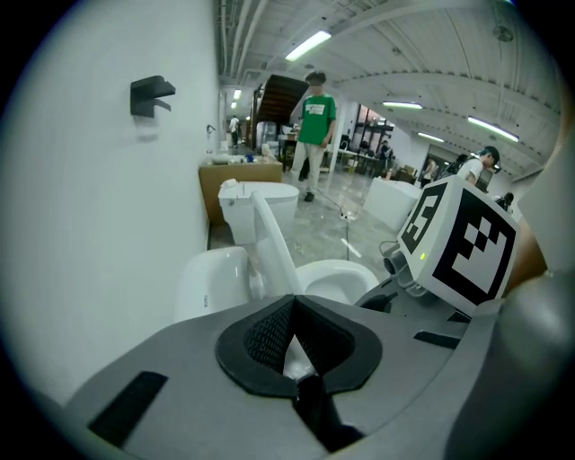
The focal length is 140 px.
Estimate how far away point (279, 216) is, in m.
1.167
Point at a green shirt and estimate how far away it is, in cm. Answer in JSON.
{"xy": [318, 110], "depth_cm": 151.4}
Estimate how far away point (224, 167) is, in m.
1.093
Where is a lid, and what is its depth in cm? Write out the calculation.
Position in the image: (274, 192)
Edges: (220, 190), (298, 193)
Size in the image = √((298 - 220)² + (193 - 190)²) = 78 px
Actual size ≈ 64.6 cm
Depth = focal length × actual size / size in the image = 140 × 64.6 / 78 = 115.9 cm
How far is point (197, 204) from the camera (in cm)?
92.6
